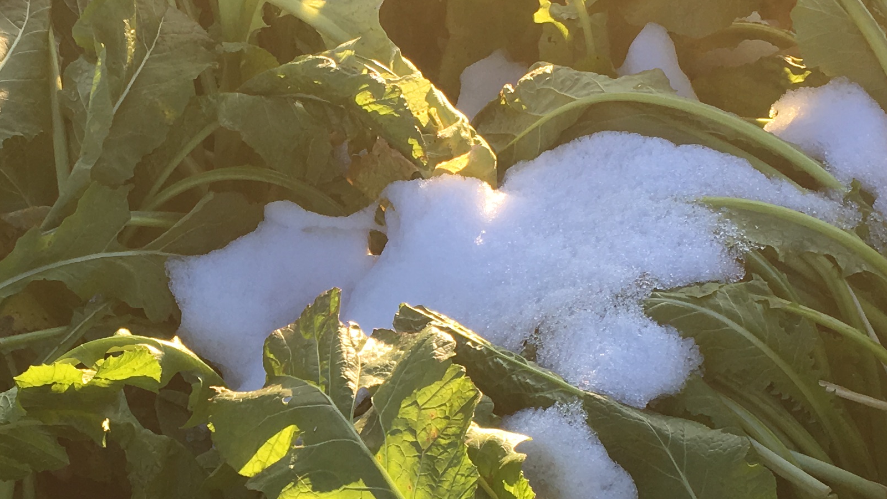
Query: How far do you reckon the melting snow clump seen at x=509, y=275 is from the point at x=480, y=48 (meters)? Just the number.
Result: 0.218
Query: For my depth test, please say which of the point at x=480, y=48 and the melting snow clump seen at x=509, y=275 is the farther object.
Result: point at x=480, y=48
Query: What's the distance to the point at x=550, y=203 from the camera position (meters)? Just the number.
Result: 0.804
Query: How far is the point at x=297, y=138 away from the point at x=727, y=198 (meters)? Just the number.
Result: 0.212
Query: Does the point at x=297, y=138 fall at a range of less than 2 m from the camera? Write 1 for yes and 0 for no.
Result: 1
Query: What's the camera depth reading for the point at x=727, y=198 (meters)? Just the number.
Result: 0.776
